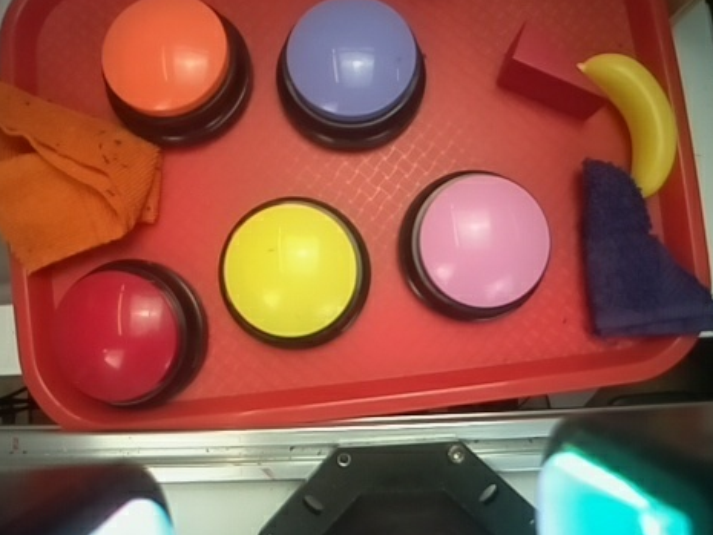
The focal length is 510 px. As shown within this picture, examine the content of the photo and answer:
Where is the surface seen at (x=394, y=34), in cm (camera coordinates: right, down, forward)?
(2.1, -13.0, 28.9)

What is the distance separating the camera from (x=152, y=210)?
305mm

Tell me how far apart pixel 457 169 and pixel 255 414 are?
7.47 inches

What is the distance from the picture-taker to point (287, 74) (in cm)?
29.5

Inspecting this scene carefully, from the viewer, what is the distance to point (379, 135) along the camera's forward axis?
0.30 metres

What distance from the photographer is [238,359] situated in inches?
11.89

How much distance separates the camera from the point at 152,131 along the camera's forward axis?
0.30 metres

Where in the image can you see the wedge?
[552, 71]

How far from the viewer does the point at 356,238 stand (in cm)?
29.4

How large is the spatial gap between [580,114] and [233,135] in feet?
0.70

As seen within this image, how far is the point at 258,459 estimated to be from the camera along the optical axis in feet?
0.92

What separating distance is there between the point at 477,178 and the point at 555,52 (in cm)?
9.1

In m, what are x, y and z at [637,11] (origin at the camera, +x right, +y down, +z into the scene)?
(0.177, -0.164, 0.317)

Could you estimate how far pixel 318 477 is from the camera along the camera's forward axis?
0.852 ft

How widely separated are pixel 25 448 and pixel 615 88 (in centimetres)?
41.7
